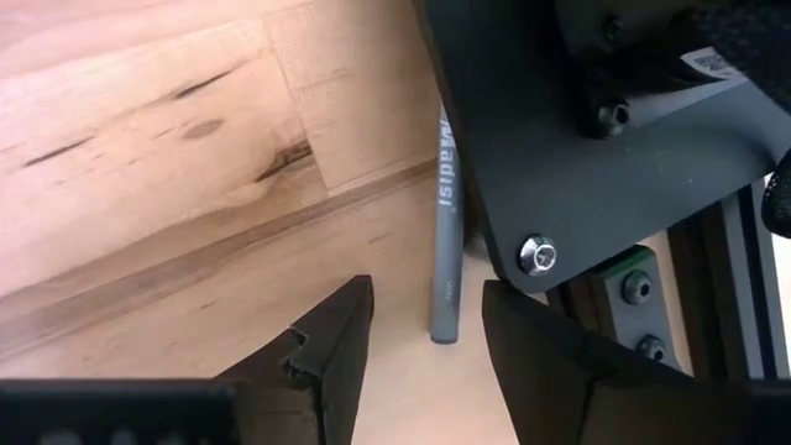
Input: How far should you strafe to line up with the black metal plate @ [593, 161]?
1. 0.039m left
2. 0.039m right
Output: 2
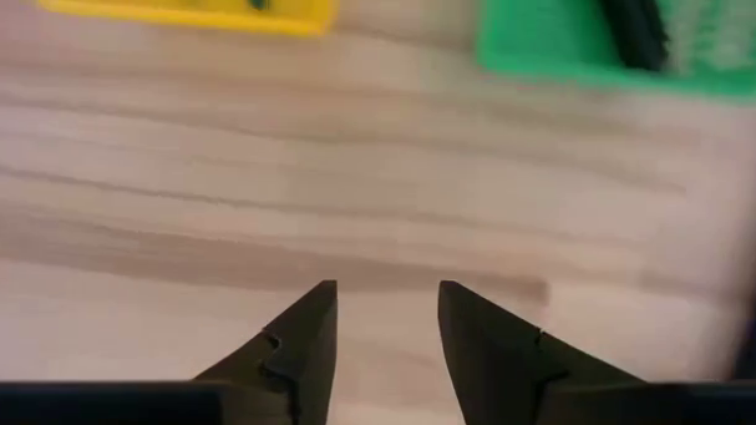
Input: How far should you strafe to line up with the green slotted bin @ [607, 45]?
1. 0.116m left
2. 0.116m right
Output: 2
